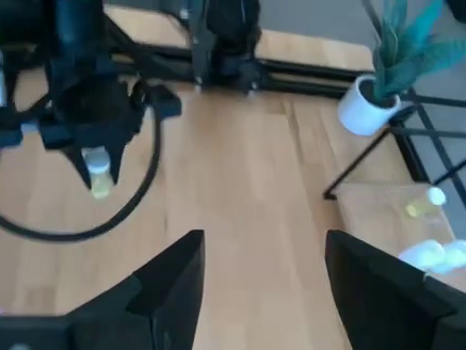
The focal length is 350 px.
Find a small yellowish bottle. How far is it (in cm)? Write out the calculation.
Location: (431, 201)
Opposite edges: (408, 215), (443, 191)
Span in the image = √((443 − 408)² + (215 − 191)²) = 42 px
Real span ≈ 6.5 cm
Distance = focal length × real span / span in the image = 350 × 6.5 / 42 = 54.2 cm
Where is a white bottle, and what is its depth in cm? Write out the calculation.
Location: (426, 255)
Opposite edges: (417, 244), (429, 269)
Span in the image = √((429 − 417)² + (269 − 244)²) = 28 px
Real span ≈ 3.9 cm
Distance = focal length × real span / span in the image = 350 × 3.9 / 28 = 48.8 cm
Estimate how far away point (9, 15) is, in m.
0.220
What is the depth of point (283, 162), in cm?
61.6
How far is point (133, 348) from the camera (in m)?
0.056
